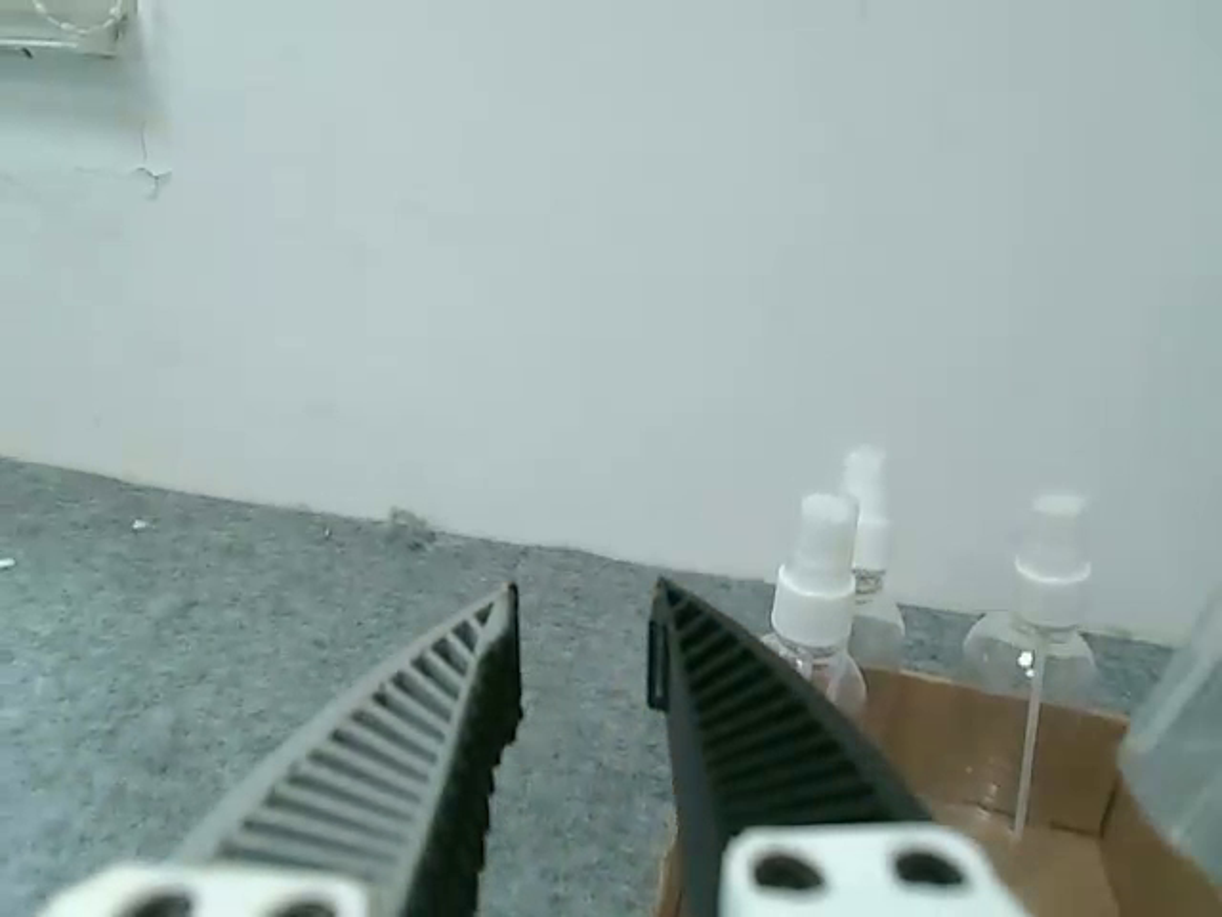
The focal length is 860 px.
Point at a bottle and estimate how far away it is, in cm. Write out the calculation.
Pixel: (812, 606)
Endpoints: (772, 608), (852, 603)
Size in the image = sqrt((852 - 772)^2 + (608 - 603)^2) = 80 px
Physical size: about 2.3 cm
Distance from the camera = focal length * physical size / size in the image = 860 * 2.3 / 80 = 24.7 cm
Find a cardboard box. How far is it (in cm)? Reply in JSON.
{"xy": [1089, 858], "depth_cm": 32.4}
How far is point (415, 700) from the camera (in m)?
0.102
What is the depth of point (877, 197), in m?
0.424
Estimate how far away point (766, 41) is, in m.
0.409
